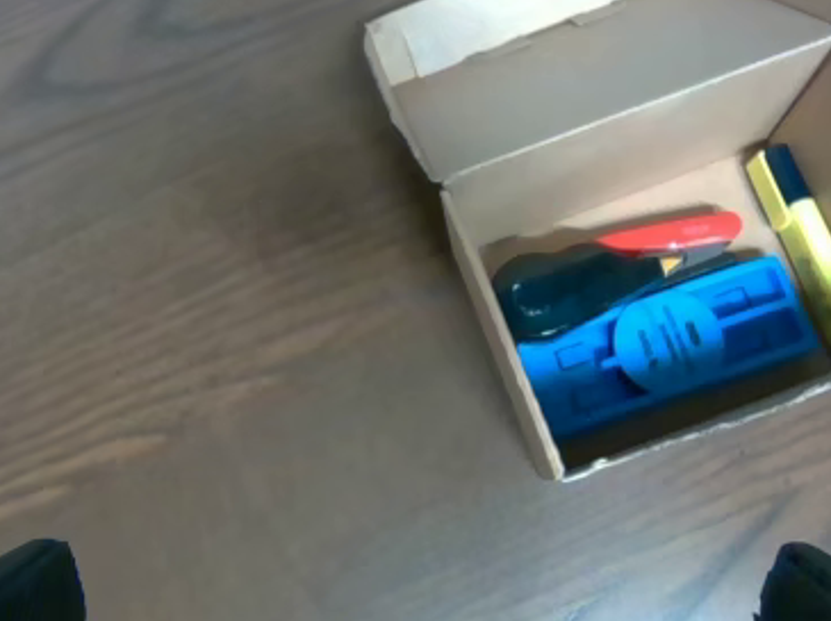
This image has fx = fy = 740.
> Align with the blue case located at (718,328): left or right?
To line up with the blue case located at (718,328), the gripper must shift right.
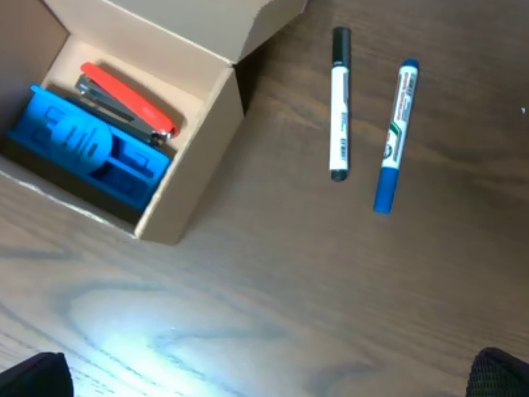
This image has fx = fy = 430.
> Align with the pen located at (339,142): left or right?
To line up with the pen located at (339,142), the gripper must shift right.
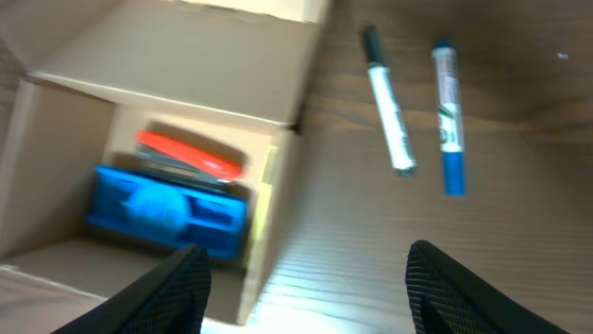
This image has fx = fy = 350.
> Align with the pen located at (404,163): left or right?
To line up with the pen located at (404,163), the gripper must shift right.
